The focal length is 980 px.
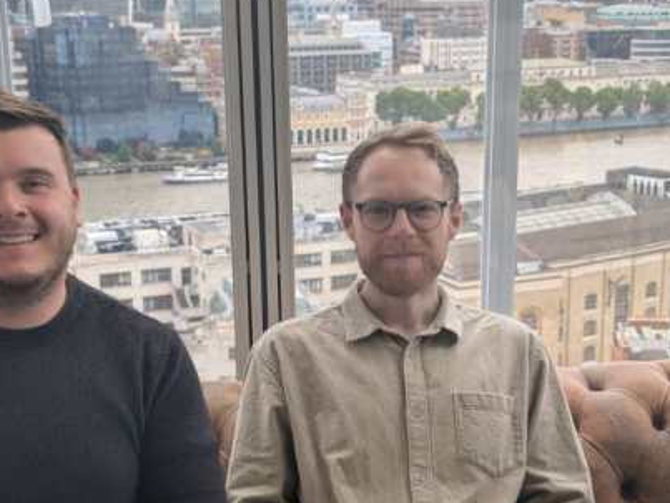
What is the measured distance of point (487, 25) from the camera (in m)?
2.26

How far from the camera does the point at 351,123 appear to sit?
2.26m

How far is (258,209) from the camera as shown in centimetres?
224

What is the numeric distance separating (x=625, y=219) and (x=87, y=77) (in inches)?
52.1

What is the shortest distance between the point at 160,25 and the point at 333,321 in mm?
829

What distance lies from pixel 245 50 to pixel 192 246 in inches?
18.0

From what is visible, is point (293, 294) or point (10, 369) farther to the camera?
point (293, 294)

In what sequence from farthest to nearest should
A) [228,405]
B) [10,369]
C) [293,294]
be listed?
[293,294]
[228,405]
[10,369]

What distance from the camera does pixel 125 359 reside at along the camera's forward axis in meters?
1.61

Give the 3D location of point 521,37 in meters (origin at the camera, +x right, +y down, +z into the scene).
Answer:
(0.43, -0.49, 2.28)

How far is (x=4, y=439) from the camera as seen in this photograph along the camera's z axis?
1489 millimetres

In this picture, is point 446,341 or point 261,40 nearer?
point 446,341

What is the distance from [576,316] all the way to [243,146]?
934 millimetres

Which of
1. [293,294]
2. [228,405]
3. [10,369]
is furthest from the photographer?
[293,294]

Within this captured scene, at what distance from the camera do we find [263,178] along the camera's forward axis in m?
2.23

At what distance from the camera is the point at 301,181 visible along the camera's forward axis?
7.39 feet

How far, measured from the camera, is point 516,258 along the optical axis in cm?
240

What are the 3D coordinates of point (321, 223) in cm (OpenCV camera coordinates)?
(-3, -6, 228)

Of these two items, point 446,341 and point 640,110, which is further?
point 640,110

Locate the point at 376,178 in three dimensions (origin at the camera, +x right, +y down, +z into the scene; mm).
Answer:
(70, -122, 1660)

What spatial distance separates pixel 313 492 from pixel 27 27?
3.91 ft

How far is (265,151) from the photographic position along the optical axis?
7.26ft

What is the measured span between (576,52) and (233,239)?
35.7 inches
